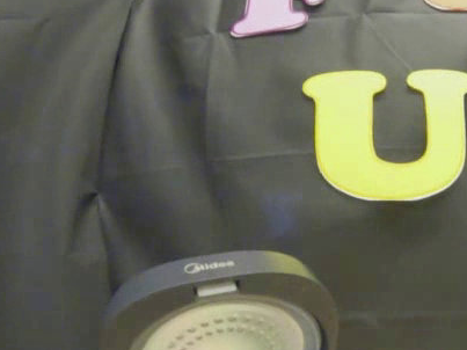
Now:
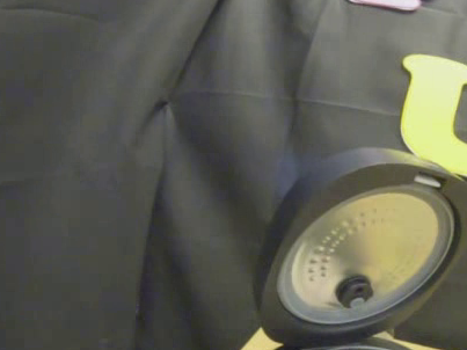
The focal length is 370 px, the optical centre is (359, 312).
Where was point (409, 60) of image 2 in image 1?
[309, 85]
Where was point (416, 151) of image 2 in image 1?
[339, 187]
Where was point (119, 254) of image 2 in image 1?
[94, 344]
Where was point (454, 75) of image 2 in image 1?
[361, 87]
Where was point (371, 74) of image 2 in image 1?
[274, 112]
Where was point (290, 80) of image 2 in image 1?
[197, 142]
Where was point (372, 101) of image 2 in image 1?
[282, 142]
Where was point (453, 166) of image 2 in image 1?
[387, 192]
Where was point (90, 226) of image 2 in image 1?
[58, 327]
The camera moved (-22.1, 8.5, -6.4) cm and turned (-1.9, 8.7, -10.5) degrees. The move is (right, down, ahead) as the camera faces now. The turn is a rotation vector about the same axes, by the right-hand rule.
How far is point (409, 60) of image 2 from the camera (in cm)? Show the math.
Match in image 1: (309, 85)
Lens distortion: too large to triangulate
Depth ≈ 68.1 cm
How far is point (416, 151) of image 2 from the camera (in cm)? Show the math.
Match in image 1: (339, 187)
Lens distortion: too large to triangulate
Depth ≈ 77.8 cm
